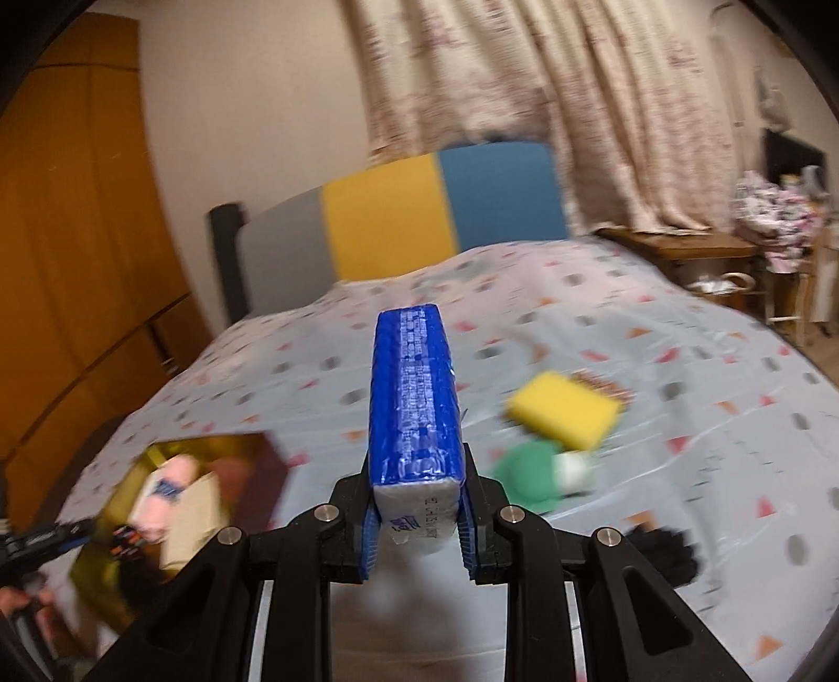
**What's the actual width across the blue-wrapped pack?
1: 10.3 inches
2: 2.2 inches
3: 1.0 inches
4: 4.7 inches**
3

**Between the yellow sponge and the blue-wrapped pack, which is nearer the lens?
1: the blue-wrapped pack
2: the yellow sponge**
1

